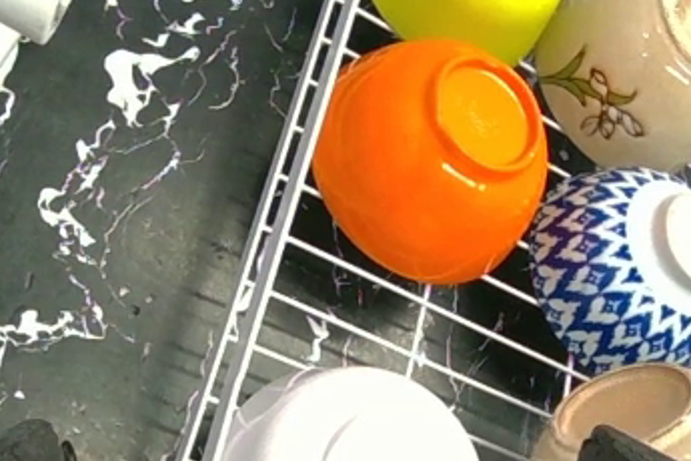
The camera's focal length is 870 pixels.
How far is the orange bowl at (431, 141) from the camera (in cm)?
36.5
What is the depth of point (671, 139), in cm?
44.2
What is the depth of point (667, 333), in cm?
39.9
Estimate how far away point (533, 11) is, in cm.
41.7
